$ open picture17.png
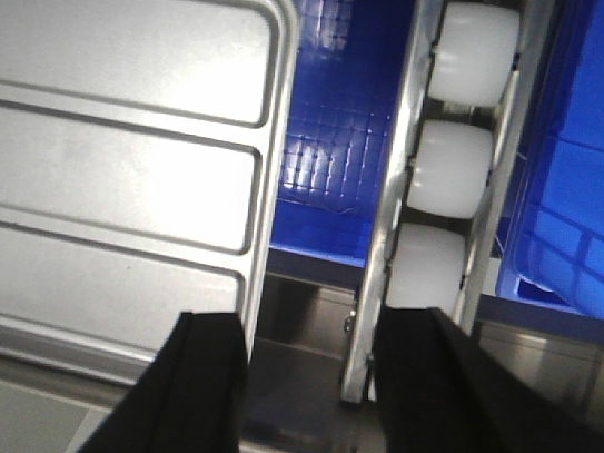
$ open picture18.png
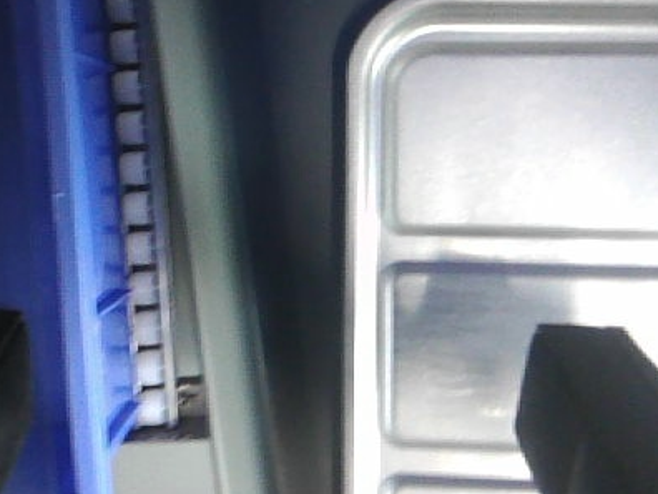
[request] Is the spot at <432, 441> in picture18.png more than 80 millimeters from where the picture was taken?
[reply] Yes.
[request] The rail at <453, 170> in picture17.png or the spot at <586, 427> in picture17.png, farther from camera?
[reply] It would be the rail at <453, 170> in picture17.png.
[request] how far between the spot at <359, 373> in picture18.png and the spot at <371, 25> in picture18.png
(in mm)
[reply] Just about 68 millimeters.
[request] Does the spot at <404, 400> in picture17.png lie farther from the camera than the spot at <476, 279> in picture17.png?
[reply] No.
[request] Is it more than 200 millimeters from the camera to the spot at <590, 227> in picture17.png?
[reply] Yes.
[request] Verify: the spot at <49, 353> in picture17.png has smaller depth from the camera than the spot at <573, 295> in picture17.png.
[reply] Yes.
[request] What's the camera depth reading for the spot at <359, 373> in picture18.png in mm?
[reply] Close to 167 millimeters.
